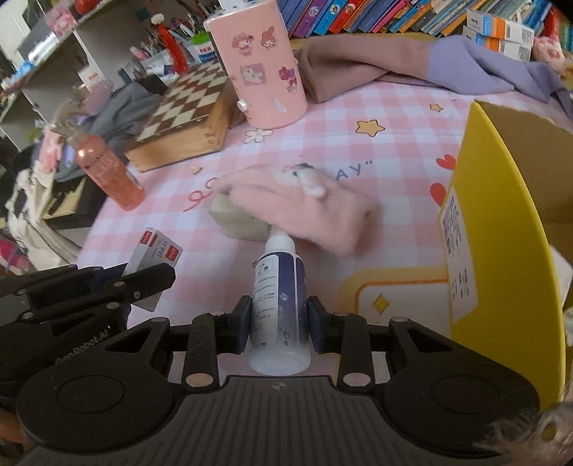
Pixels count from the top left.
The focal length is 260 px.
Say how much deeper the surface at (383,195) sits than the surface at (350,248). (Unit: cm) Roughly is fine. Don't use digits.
four centimetres
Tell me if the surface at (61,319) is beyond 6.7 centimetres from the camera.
yep
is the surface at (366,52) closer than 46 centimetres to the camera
yep
